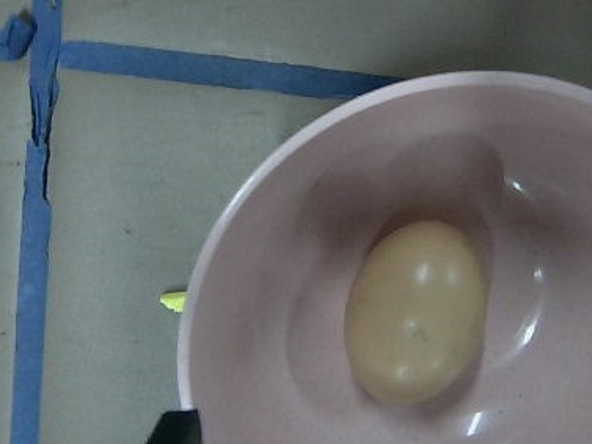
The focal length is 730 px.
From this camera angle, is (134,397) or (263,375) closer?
(263,375)

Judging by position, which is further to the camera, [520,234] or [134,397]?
[134,397]

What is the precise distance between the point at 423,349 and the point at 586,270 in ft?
0.20

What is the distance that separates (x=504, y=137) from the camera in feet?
0.69

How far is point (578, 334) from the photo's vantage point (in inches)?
9.05

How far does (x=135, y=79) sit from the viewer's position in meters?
0.24

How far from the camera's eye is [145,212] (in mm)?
252

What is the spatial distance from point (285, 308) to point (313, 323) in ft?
0.04

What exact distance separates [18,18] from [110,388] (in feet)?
0.42

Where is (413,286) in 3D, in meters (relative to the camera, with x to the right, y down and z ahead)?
(0.034, 0.018, 0.209)

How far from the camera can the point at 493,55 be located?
0.23 m

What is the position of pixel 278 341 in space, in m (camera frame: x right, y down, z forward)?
(-0.005, 0.036, 0.228)

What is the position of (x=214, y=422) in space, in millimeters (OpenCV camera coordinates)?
(-20, 50, 190)

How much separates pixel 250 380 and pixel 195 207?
67 millimetres

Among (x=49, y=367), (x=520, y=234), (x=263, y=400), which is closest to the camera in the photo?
(x=263, y=400)

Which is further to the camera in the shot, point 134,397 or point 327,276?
point 134,397

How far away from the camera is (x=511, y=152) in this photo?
8.50 inches

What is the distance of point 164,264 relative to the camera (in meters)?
0.26

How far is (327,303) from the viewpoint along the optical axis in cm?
24.0

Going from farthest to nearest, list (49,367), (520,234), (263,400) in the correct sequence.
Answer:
(49,367) → (520,234) → (263,400)

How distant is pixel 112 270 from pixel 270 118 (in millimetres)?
76

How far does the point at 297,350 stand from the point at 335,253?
33 mm

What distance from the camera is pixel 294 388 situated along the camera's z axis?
228 millimetres
